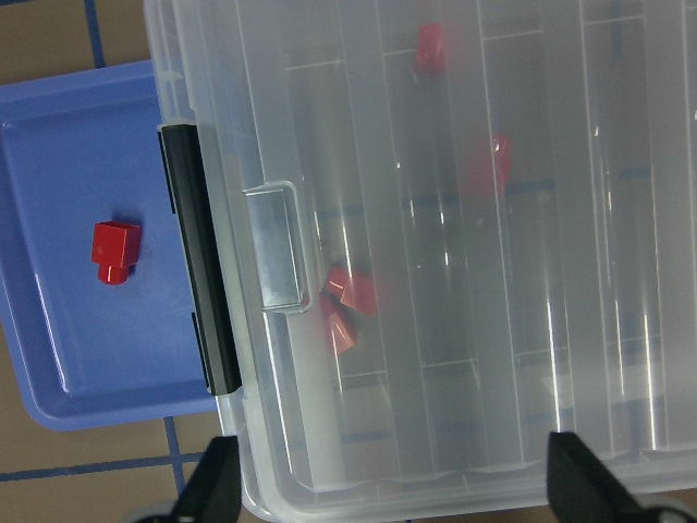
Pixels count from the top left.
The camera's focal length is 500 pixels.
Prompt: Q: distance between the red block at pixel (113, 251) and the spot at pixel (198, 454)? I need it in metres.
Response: 0.228m

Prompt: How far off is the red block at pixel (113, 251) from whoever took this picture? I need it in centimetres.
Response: 46.7cm

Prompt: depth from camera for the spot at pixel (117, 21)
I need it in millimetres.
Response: 465mm

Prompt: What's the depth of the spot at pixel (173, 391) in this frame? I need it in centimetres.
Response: 50.7cm

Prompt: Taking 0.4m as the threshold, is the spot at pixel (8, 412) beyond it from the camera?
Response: Yes

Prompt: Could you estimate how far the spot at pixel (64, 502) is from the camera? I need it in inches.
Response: 21.3in

